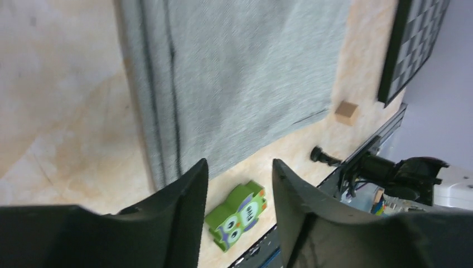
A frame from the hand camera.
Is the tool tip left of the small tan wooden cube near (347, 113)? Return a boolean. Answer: True
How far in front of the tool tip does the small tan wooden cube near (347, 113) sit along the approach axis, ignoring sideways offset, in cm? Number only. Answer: 17.6
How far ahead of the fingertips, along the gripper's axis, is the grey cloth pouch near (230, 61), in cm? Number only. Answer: 8.3
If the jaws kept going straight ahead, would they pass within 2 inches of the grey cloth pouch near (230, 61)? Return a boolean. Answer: True
